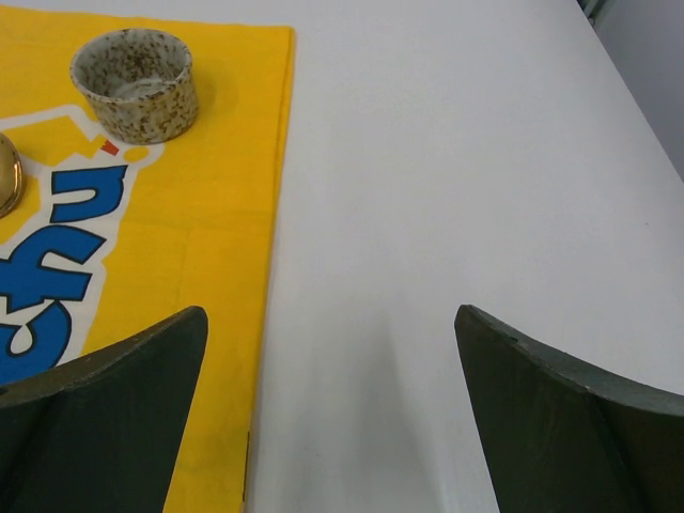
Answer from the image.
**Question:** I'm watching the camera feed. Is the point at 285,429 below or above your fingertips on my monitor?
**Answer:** below

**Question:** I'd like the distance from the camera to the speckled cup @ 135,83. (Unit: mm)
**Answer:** 291 millimetres

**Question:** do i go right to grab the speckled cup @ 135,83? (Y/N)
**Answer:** N

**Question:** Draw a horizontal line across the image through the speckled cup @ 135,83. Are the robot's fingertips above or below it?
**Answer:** below

